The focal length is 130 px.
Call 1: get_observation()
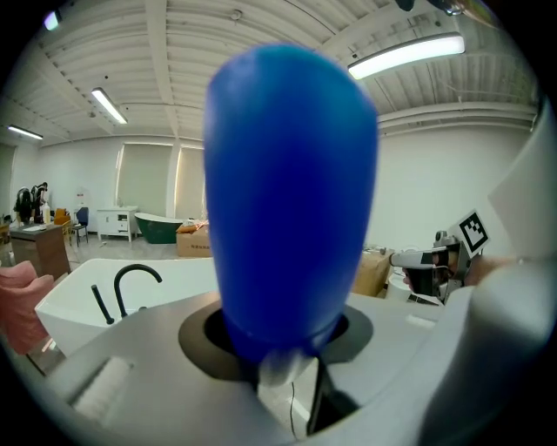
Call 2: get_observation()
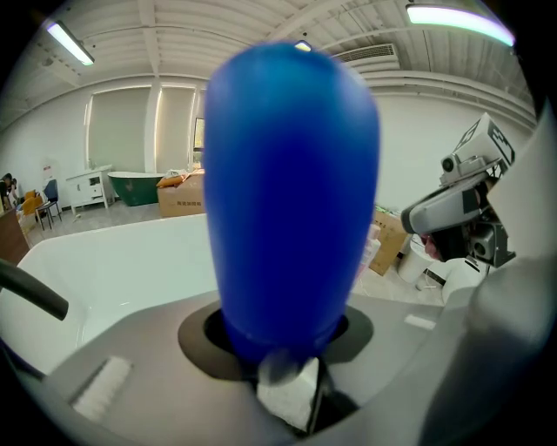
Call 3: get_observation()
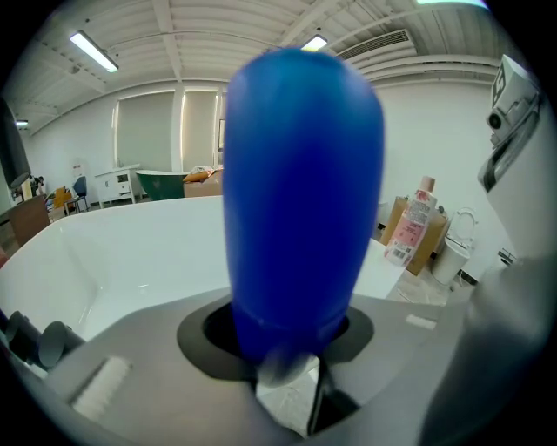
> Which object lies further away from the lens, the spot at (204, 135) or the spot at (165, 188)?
the spot at (204, 135)
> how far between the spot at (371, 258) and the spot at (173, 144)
about 384 cm
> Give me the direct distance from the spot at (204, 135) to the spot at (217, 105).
about 82 cm
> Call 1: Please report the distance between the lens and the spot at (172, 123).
about 207 cm
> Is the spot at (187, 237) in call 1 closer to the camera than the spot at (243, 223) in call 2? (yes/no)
no
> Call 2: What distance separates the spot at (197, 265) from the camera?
about 74 cm
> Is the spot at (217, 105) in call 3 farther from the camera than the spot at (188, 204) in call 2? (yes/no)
yes
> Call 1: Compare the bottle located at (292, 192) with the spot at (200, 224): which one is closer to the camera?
the bottle located at (292, 192)
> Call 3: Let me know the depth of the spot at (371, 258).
about 30 cm
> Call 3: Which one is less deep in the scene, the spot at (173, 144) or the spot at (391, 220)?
the spot at (391, 220)
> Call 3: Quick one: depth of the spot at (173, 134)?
about 225 cm
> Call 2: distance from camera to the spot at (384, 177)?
about 189 cm
